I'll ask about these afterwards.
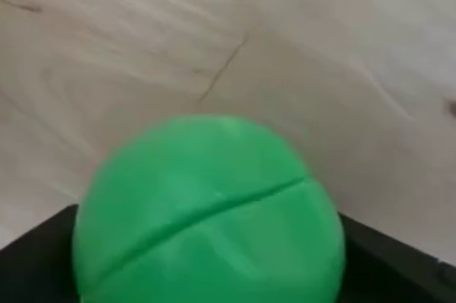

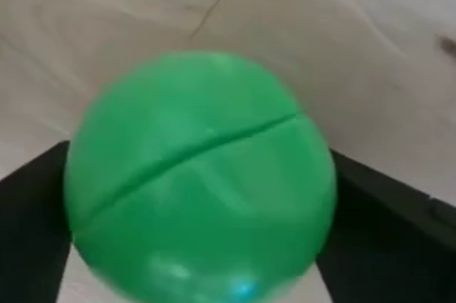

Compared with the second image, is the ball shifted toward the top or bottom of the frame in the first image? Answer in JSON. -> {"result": "bottom"}
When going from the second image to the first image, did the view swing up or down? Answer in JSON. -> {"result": "up"}
